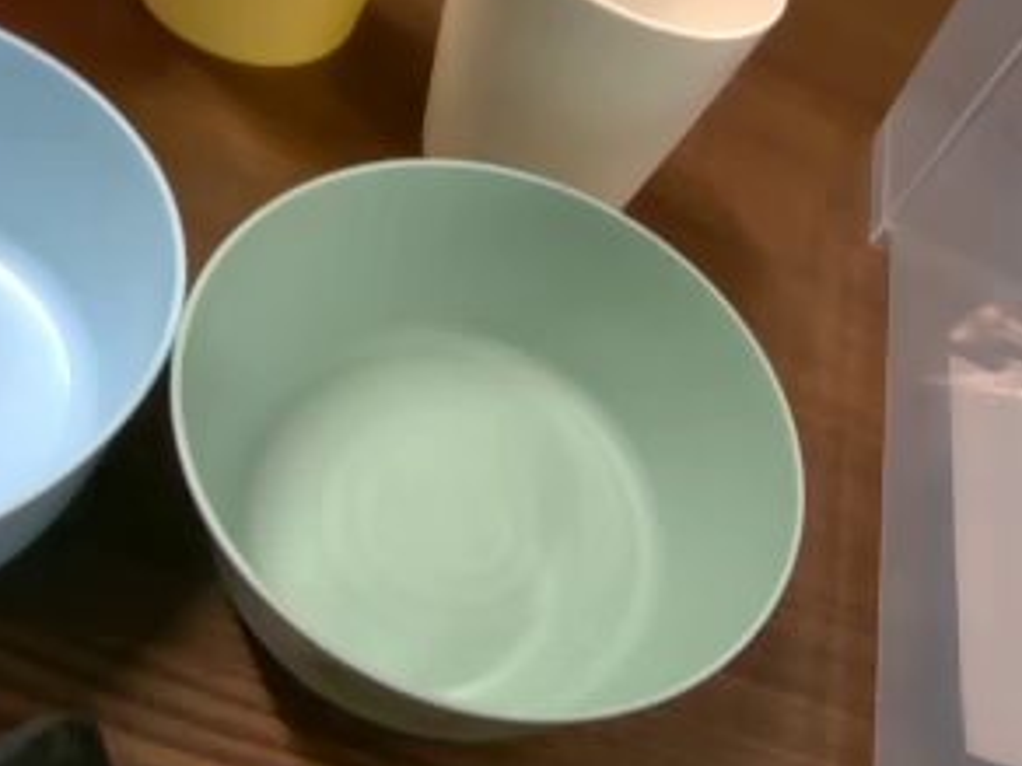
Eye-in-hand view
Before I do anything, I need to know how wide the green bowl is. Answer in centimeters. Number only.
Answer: 11.3
